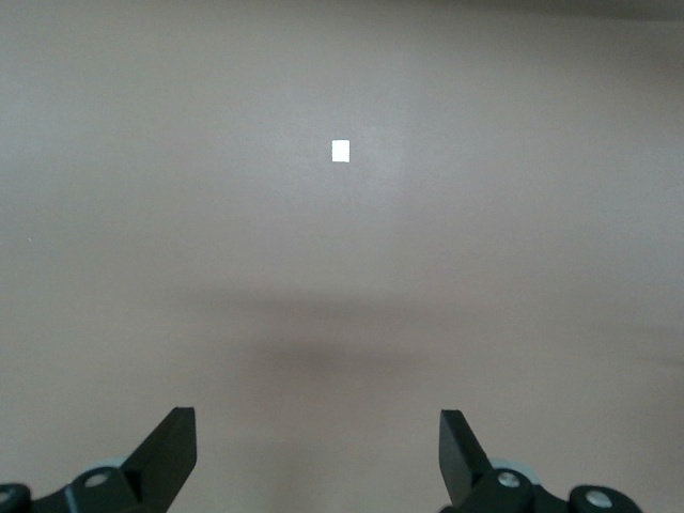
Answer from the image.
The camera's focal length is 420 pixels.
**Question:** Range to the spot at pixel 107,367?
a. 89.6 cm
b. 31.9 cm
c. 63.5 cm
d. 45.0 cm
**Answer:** c. 63.5 cm

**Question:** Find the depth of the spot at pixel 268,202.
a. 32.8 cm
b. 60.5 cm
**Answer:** b. 60.5 cm

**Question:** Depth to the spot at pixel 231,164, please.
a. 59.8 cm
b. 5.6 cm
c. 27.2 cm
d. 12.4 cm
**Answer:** a. 59.8 cm

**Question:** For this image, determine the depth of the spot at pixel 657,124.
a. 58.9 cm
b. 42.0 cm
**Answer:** a. 58.9 cm

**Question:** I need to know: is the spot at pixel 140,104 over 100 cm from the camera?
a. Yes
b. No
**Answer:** b. No

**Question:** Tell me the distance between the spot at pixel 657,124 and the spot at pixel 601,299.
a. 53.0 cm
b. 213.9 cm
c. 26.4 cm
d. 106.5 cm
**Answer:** c. 26.4 cm

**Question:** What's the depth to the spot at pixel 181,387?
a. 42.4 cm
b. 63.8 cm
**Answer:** b. 63.8 cm

